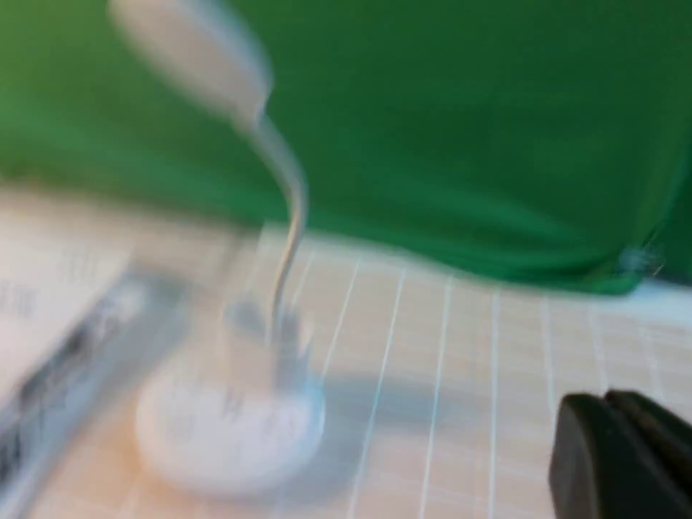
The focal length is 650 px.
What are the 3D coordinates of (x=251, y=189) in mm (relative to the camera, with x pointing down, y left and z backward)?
(-74, 98, -685)

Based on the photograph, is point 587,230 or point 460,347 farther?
point 587,230

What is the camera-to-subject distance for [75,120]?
0.674 m

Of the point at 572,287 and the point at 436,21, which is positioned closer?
the point at 436,21

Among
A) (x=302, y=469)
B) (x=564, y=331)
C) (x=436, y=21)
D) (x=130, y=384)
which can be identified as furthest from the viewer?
(x=564, y=331)

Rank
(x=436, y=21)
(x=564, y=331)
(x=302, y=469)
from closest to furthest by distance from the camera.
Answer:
(x=302, y=469)
(x=436, y=21)
(x=564, y=331)

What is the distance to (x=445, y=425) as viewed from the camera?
0.507 m

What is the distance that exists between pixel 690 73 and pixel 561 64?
103 mm

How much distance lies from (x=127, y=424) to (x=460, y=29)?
0.412 meters

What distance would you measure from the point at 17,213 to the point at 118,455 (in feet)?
1.072

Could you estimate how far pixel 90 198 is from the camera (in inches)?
27.84

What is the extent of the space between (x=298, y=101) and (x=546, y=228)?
0.886 ft

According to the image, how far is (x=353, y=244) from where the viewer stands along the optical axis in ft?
2.244

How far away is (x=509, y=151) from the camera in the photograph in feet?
2.000

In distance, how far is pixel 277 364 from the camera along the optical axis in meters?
0.455

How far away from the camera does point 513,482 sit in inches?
18.65

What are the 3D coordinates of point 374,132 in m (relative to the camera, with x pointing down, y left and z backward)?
(-0.120, -0.027, -0.620)

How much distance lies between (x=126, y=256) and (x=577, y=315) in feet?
1.379

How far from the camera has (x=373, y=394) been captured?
1.721 feet

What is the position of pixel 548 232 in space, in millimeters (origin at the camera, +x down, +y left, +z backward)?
(-27, -199, -644)

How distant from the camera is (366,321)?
593 millimetres

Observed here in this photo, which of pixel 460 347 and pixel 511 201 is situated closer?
pixel 460 347

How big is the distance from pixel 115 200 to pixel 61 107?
0.351 ft
